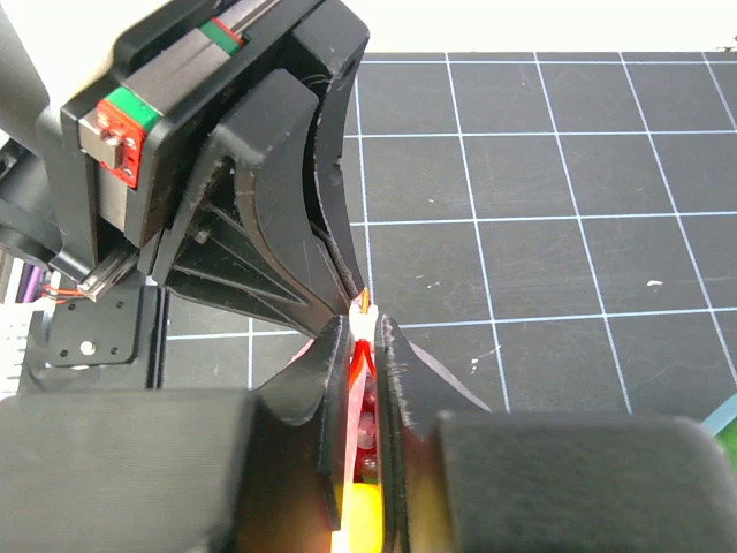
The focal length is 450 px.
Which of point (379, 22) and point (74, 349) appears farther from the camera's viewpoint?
point (379, 22)

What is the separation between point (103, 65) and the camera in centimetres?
7.5

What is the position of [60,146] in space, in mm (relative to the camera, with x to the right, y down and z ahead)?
(-58, -24, 83)

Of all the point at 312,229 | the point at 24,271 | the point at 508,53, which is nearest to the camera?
the point at 312,229

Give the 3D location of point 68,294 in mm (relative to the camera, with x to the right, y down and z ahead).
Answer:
(-260, 16, 384)

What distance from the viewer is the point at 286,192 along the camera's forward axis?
106 mm

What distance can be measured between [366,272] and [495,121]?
0.230m

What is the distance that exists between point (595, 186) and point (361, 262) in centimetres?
26.2

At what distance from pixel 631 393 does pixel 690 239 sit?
0.591 feet

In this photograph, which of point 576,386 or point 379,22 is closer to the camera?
point 576,386

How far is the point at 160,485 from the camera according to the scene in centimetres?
3.0

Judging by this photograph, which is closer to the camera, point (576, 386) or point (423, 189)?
point (576, 386)

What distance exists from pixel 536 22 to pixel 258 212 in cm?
57.0

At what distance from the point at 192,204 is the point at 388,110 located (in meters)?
0.425

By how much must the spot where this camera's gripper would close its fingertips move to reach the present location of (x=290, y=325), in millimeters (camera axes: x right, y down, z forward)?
(-28, 1, 23)

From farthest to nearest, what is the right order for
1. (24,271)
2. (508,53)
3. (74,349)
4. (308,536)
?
1. (508,53)
2. (24,271)
3. (74,349)
4. (308,536)

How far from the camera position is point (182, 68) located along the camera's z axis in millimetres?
79

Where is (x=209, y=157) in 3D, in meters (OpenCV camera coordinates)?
(-0.031, -0.022, 0.085)

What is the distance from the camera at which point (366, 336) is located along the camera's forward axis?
5.76 inches

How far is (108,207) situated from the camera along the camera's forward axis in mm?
100

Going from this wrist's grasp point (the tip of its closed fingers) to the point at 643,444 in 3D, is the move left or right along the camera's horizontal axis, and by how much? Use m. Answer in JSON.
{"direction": "right", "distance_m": 0.022}

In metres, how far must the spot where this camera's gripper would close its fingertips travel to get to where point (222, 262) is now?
0.051

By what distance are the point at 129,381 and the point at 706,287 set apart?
537mm

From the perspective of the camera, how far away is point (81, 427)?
32 millimetres

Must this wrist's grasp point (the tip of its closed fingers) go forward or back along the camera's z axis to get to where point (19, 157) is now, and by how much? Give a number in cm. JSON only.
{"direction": "forward", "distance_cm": 12.7}

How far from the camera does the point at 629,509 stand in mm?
29

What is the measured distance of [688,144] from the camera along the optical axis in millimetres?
497
